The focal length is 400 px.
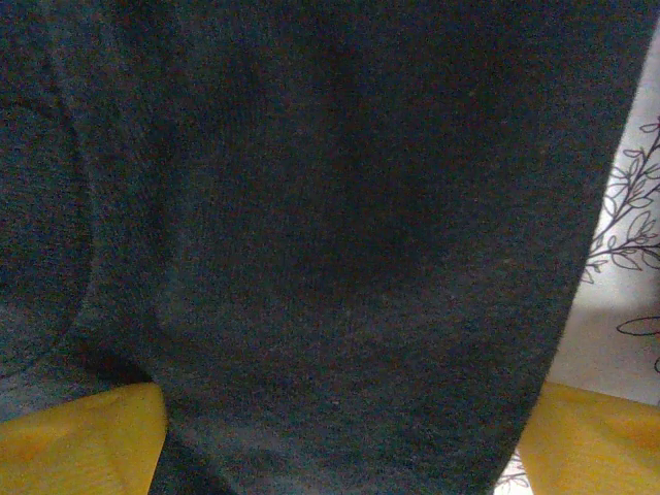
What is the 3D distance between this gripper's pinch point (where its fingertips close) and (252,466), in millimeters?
27

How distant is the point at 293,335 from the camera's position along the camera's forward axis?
8.3 cm

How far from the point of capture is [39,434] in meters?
0.07

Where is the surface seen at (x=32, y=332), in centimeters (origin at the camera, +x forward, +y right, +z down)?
(9.2, -7.0, 2.0)

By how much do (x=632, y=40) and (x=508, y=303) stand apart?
47mm

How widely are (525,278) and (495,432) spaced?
0.114ft

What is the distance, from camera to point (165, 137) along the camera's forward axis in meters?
0.08

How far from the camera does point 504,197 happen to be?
0.07m

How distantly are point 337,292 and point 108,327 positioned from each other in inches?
2.08

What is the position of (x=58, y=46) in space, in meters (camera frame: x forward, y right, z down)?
(0.076, -0.053, -0.038)

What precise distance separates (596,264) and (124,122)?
9.9 centimetres

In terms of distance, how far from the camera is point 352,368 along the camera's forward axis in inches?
3.27

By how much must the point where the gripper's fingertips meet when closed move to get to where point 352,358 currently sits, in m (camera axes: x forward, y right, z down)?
(-0.011, 0.003, -0.013)

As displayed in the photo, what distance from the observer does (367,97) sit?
0.239 feet

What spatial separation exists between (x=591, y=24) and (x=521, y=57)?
1.1cm

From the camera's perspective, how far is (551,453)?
0.08 metres

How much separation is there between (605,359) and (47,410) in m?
0.11

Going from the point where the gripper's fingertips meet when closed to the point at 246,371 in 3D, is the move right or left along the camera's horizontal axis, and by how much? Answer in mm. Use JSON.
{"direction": "left", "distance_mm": 20}

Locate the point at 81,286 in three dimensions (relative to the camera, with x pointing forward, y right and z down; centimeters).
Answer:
(9.1, -5.7, 0.9)

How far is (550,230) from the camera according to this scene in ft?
0.24

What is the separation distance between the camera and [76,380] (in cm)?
9.4
